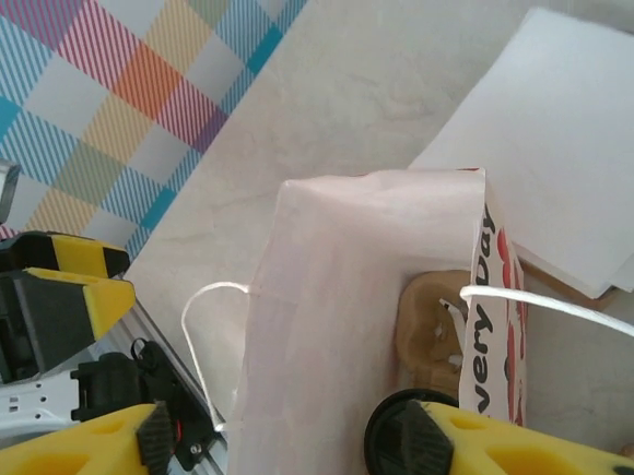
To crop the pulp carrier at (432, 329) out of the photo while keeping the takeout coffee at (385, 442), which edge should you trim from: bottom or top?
top
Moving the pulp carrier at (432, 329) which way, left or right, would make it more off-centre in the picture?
right
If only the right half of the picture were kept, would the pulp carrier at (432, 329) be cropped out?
no
